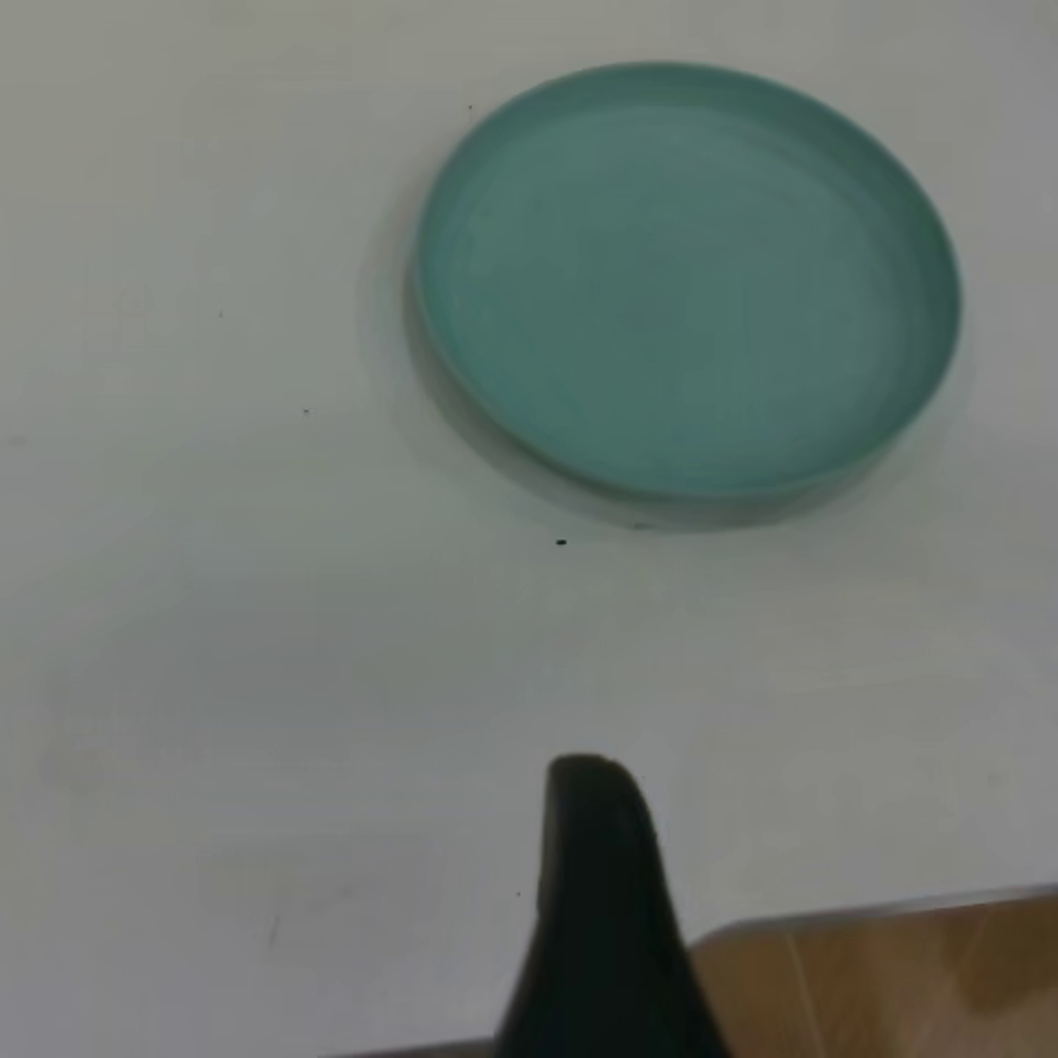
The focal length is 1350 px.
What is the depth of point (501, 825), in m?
0.423
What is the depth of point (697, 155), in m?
0.547
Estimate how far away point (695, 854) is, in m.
0.420
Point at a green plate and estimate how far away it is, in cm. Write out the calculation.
Pixel: (688, 281)
Opposite edges: (420, 243), (957, 320)
Apparent size = sqrt((957 - 420)^2 + (320 - 243)^2) = 542 px
Actual size: about 20.1 cm
Distance = focal length * actual size / apparent size = 1350 * 20.1 / 542 = 50.1 cm
